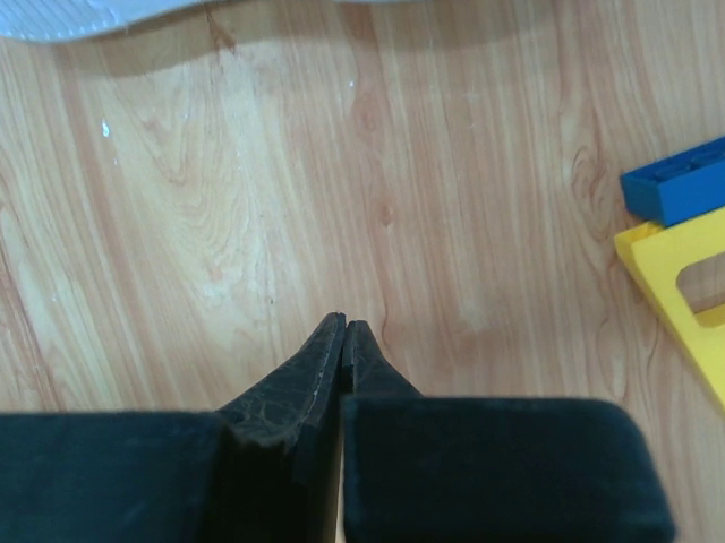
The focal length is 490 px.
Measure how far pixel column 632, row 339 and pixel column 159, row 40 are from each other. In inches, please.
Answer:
approx. 10.8 inches
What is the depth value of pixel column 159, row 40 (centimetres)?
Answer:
approx. 22.4 centimetres
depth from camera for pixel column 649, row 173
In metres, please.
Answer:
approx. 0.225 metres
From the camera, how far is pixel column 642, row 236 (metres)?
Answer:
approx. 0.217 metres
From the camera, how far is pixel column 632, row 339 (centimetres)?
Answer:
approx. 24.6 centimetres
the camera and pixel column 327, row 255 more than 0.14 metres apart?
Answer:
yes
